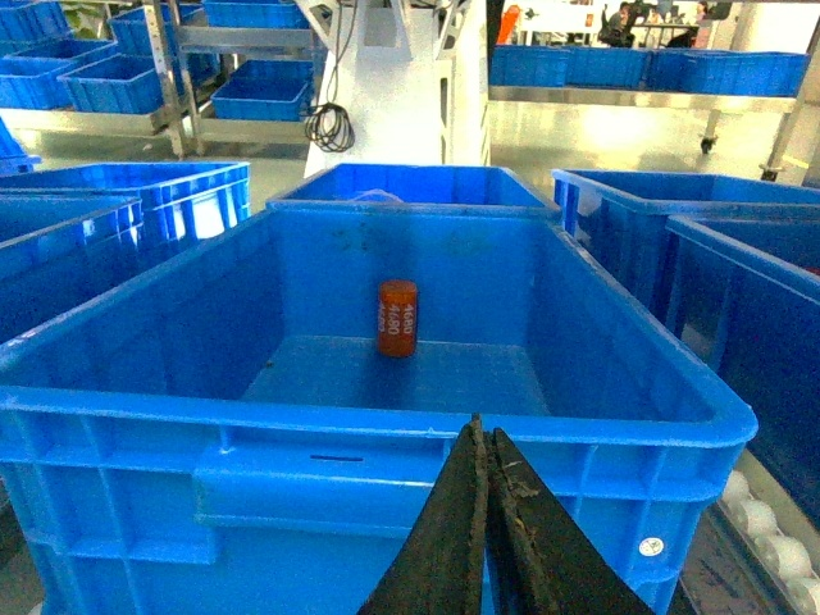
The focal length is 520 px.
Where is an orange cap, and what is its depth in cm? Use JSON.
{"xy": [397, 294], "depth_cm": 56.0}
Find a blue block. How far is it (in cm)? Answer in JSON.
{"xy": [249, 428], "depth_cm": 19.6}
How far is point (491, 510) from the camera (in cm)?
8.1
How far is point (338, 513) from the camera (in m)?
0.200
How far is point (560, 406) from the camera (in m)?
0.456
